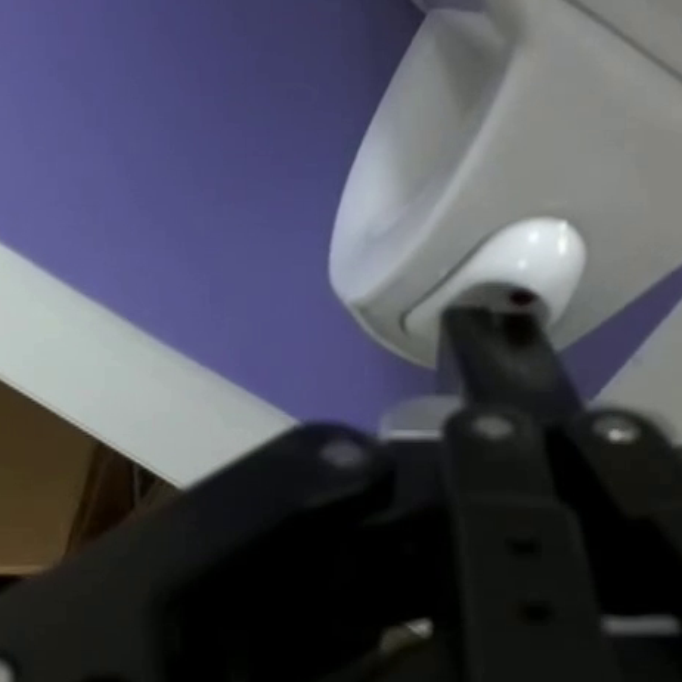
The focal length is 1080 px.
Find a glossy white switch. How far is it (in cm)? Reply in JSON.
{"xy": [533, 256], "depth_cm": 17.2}
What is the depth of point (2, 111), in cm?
33.4
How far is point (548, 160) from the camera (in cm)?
16.6
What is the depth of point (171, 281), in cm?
35.4
